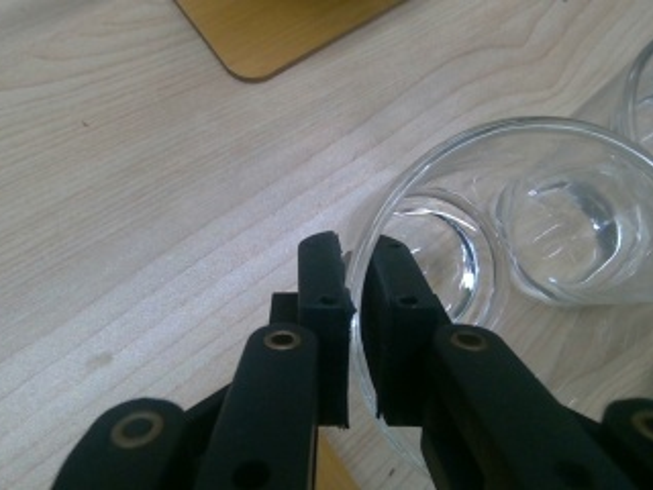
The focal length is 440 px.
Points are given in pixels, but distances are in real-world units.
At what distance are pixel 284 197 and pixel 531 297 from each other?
0.358ft

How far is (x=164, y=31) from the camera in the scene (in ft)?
0.628

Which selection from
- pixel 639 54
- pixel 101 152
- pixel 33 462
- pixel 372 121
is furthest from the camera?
pixel 639 54

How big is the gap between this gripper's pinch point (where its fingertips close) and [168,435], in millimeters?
66

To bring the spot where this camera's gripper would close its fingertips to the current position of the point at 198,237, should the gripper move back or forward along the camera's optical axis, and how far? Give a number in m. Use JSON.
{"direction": "forward", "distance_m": 0.058}

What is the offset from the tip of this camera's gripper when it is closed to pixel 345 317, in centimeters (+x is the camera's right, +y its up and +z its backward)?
(-0.1, -0.6, 3.4)

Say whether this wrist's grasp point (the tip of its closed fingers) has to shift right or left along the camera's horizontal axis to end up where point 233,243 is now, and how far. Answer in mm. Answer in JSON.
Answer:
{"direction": "left", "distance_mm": 41}

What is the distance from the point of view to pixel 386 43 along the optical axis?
0.207m

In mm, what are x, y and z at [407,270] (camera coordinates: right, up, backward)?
(17, -5, -93)

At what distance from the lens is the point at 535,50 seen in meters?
0.219

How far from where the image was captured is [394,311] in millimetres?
80

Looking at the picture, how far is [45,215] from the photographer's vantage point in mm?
165

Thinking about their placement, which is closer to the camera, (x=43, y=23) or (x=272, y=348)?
(x=272, y=348)

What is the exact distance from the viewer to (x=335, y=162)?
0.619 feet

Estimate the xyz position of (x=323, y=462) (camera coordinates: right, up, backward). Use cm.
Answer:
(-0.1, -7.5, -15.2)

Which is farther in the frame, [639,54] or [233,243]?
[639,54]

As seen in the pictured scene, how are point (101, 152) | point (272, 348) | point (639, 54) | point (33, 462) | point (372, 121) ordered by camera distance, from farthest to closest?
point (639, 54) > point (372, 121) > point (101, 152) > point (33, 462) > point (272, 348)

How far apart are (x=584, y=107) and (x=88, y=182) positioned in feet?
0.737

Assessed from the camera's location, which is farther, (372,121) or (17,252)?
(372,121)

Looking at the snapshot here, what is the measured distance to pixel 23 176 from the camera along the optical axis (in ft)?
0.548

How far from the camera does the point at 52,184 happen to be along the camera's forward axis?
16.8 centimetres

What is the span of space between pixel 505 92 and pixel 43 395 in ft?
0.751

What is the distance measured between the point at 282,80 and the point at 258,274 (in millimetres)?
87

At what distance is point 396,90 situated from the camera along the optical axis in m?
0.202

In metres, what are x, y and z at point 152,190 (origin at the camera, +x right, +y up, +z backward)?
(-0.070, 0.022, -0.173)

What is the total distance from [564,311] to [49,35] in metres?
0.246

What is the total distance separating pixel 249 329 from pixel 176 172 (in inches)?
2.76
